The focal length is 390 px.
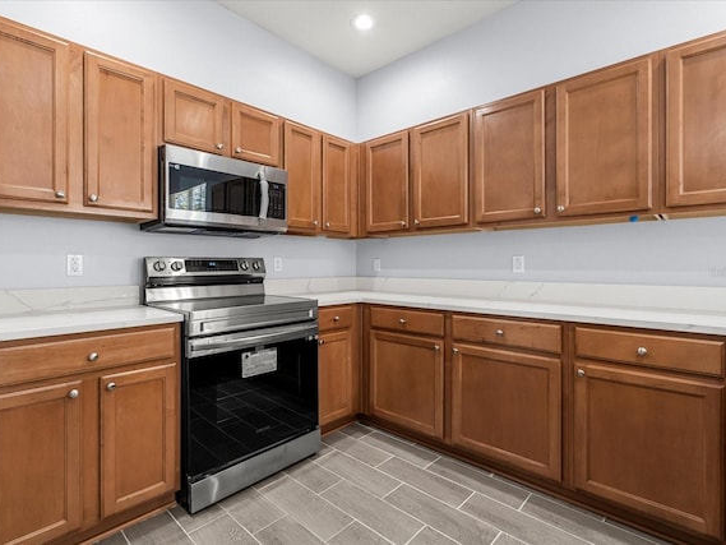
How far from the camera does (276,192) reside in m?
2.59

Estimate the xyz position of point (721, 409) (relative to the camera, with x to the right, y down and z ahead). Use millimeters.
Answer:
(1442, 551, 1606)

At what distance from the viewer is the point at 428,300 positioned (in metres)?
2.63

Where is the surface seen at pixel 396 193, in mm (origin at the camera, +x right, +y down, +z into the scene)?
(255, -620, 3035)

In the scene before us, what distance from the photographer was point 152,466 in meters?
1.77

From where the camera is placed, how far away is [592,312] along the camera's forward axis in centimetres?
204

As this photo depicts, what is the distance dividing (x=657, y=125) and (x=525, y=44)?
1.13 m

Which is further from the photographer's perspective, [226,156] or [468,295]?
[468,295]

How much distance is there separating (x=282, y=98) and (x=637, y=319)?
2.75 m

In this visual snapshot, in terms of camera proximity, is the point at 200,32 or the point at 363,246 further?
the point at 363,246

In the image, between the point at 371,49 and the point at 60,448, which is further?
the point at 371,49

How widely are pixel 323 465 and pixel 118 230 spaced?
184 cm

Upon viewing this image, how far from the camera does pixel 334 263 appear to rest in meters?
3.50

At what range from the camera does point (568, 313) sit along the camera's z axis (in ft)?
6.55

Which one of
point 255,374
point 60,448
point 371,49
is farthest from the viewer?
point 371,49

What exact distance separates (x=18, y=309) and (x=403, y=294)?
2.50 m

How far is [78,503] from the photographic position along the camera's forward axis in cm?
155

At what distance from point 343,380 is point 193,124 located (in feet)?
6.36

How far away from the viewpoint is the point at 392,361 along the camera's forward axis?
8.91 ft

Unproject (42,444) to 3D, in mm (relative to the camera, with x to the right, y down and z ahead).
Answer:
(-1263, 678, 1472)

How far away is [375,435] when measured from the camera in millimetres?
2735

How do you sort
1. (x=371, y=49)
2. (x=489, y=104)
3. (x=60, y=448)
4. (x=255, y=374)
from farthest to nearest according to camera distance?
1. (x=371, y=49)
2. (x=489, y=104)
3. (x=255, y=374)
4. (x=60, y=448)

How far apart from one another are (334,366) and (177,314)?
1199 mm
